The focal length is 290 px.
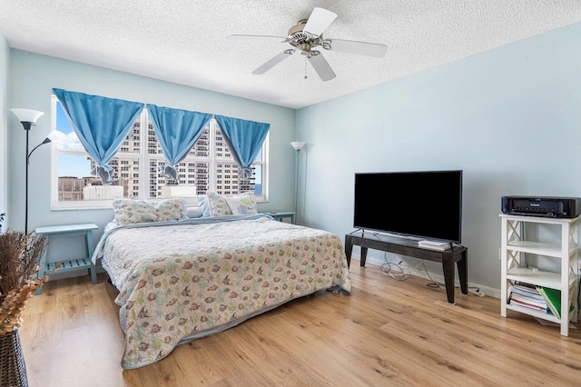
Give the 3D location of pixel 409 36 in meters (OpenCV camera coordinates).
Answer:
(1.10, -1.44, 2.64)

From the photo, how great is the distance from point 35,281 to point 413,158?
3629mm

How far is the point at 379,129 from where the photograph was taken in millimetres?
3963

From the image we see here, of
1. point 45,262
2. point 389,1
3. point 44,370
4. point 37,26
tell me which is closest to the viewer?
point 44,370

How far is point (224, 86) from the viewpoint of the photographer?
4117 mm

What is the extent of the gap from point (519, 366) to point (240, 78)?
386cm

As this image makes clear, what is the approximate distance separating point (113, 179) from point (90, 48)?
1.48m

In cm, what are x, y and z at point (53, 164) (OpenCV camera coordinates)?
(-274, -33, 333)

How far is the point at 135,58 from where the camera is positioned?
10.5 ft

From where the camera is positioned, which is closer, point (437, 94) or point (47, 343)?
point (47, 343)

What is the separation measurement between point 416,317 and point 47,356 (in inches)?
107

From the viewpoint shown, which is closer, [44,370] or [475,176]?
[44,370]

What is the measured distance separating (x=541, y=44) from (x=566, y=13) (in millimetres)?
347

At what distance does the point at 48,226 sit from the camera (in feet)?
10.4

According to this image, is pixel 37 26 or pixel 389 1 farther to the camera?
pixel 37 26

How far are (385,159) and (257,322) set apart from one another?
268 centimetres

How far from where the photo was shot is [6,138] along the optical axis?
9.53 ft

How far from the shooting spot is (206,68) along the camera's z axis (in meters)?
3.43

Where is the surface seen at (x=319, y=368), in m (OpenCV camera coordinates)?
(0.18, 1.08, 1.78)

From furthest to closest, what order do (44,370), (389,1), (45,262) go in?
(45,262)
(389,1)
(44,370)

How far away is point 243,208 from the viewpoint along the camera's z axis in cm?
405

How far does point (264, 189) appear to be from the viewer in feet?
16.8

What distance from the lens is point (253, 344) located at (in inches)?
80.0
